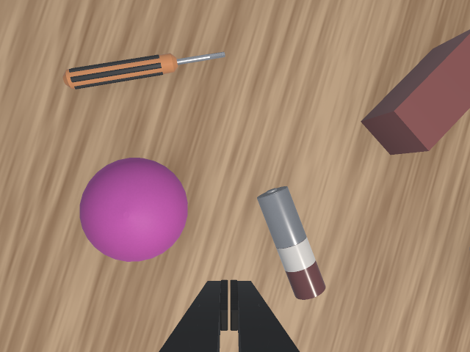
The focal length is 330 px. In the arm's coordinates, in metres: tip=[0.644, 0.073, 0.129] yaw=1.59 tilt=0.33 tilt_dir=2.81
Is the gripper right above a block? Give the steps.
Block: pixel (424, 100)
Spot straight below the gripper: (209, 232)
Error right in the image ≈ 0.126 m
Error up in the image ≈ 0.082 m
Image right, in the arm's axes = (cos(yaw), sin(yaw)) = (cos(1.59), sin(1.59)) = (-0.019, 1.000)
Image up, in the arm's axes = (-sin(yaw), cos(yaw)) = (-1.000, -0.019)
Move = error right × image right + error up × image up = 0.126 × (-0.019, 1.000) + 0.082 × (-1.000, -0.019) = (-0.084, 0.124) m
Goal = tip + move = (0.644, 0.073) + (-0.084, 0.124) = (0.560, 0.197) m
Length of the move = √((-0.084)² + 0.124²) = 0.150 m
Lined up (within 0.02 m)? 0.150 ≥ 0.02, so no
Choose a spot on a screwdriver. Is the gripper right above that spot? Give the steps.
Screwdriver: pixel (128, 70)
Spot straight below the gripper: (209, 232)
Error right in the image ≈ -0.049 m
Error up in the image ≈ 0.100 m
Image right, in the arm's axes = (cos(yaw), sin(yaw)) = (cos(1.59), sin(1.59)) = (-0.019, 1.000)
Image up, in the arm's axes = (-sin(yaw), cos(yaw)) = (-1.000, -0.019)
Move = error right × image right + error up × image up = -0.049 × (-0.019, 1.000) + 0.100 × (-1.000, -0.019) = (-0.099, -0.051) m
Goal = tip + move = (0.644, 0.073) + (-0.099, -0.051) = (0.545, 0.022) m
Length of the move = √((-0.099)² + (-0.051)²) = 0.111 m
Lined up (within 0.02 m)? 0.111 ≥ 0.02, so no
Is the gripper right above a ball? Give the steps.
Ball: pixel (134, 210)
Spot straight below the gripper: (209, 232)
Error right in the image ≈ -0.039 m
Error up in the image ≈ 0.021 m
Image right, in the arm's axes = (cos(yaw), sin(yaw)) = (cos(1.59), sin(1.59)) = (-0.019, 1.000)
Image up, in the arm's axes = (-sin(yaw), cos(yaw)) = (-1.000, -0.019)
Move = error right × image right + error up × image up = -0.039 × (-0.019, 1.000) + 0.021 × (-1.000, -0.019) = (-0.020, -0.039) m
Goal = tip + move = (0.644, 0.073) + (-0.020, -0.039) = (0.624, 0.034) m
Length of the move = √((-0.020)² + (-0.039)²) = 0.044 m
Lined up (within 0.02 m)? 0.044 ≥ 0.02, so no
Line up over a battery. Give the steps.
Battery: pixel (291, 243)
Spot straight below the gripper: (209, 232)
Error right in the image ≈ 0.050 m
Error up in the image ≈ -0.004 m
Image right, in the arm's axes = (cos(yaw), sin(yaw)) = (cos(1.59), sin(1.59)) = (-0.019, 1.000)
Image up, in the arm's axes = (-sin(yaw), cos(yaw)) = (-1.000, -0.019)
Move = error right × image right + error up × image up = 0.050 × (-0.019, 1.000) + (-0.004) × (-1.000, -0.019) = (0.003, 0.050) m
Goal = tip + move = (0.644, 0.073) + (0.003, 0.050) = (0.647, 0.123) m
Length of the move = √(0.003² + 0.050²) = 0.050 m
Lined up to begin with (within 0.02 m)? 0.050 ≥ 0.02, so no
